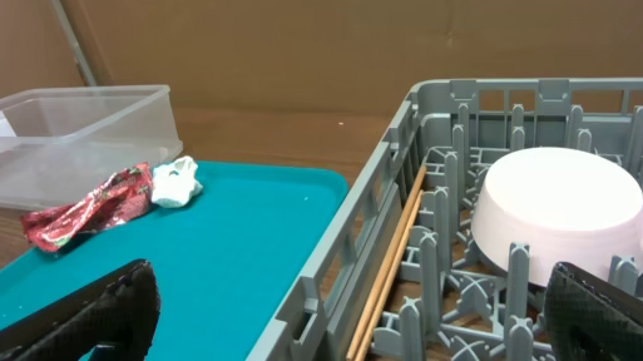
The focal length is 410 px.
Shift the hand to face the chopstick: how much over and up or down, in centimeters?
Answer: 1.8 cm right / 15.3 cm down
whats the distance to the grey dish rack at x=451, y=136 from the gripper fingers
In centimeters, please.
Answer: 38.0 cm
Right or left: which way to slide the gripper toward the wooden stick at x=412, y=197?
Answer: Right
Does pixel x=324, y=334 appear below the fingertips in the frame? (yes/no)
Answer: Yes
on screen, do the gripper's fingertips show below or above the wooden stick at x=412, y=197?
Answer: Below
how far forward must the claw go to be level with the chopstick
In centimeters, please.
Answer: 14.0 cm
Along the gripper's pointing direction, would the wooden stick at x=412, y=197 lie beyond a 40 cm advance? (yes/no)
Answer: No
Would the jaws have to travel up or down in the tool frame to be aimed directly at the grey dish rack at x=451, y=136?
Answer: Down
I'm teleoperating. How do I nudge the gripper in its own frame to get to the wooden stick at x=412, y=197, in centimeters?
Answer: 5.9 cm right / 14.9 cm down / 26.3 cm forward
